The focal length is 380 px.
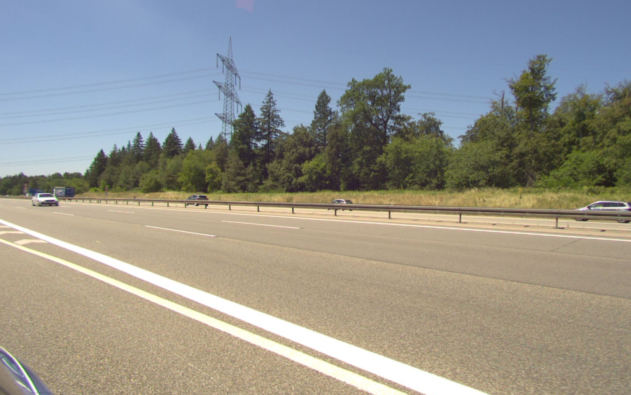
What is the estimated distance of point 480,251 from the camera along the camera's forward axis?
9001 millimetres

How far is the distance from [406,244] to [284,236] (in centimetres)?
402

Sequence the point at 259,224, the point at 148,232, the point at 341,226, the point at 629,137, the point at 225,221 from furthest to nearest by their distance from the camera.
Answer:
the point at 629,137 > the point at 225,221 > the point at 259,224 > the point at 341,226 > the point at 148,232

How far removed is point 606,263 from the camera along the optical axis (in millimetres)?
7371

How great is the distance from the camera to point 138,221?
2037 centimetres

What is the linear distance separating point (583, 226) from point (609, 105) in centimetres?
5458

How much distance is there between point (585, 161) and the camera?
50.5 meters

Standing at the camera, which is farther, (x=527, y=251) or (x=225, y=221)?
(x=225, y=221)

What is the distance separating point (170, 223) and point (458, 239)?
13.8m

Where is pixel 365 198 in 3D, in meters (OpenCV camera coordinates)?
(7.20, 0.07, 54.68)

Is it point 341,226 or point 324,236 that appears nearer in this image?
point 324,236

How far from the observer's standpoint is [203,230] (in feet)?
49.5

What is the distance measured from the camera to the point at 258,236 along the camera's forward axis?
1251 centimetres

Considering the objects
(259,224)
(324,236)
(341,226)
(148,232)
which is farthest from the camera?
(259,224)

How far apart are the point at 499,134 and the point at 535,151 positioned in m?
5.98

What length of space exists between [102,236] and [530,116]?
79069mm

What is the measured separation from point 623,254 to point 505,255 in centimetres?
273

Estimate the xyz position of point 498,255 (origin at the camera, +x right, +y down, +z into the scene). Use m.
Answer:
(4.04, 1.23, 8.27)

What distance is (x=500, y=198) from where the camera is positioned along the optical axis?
40.0 m

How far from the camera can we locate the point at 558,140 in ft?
192

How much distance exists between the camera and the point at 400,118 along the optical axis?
79.0 meters

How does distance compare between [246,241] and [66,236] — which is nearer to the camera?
[246,241]

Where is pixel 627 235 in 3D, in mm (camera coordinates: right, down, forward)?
(9850, 1158, 11690)
